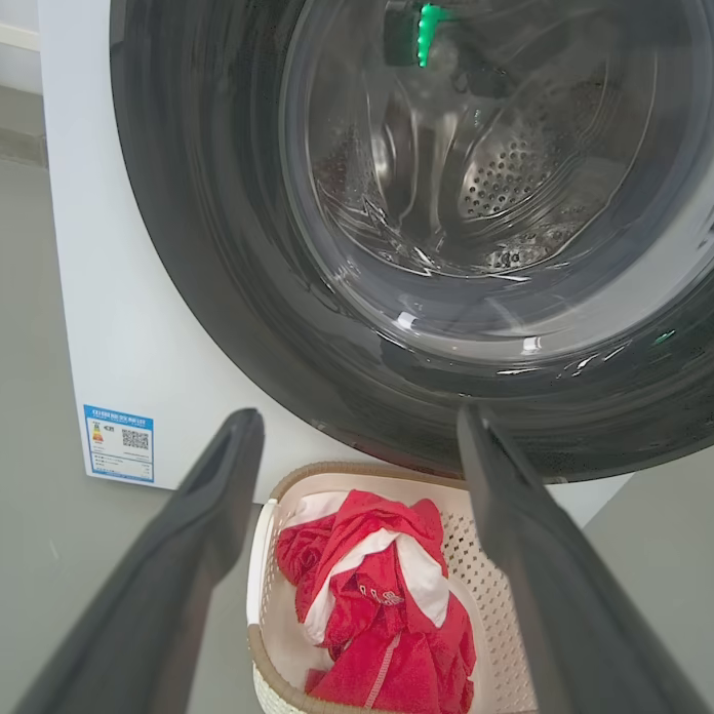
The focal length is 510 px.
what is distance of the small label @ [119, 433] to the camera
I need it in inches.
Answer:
21
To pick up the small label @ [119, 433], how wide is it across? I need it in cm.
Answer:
7
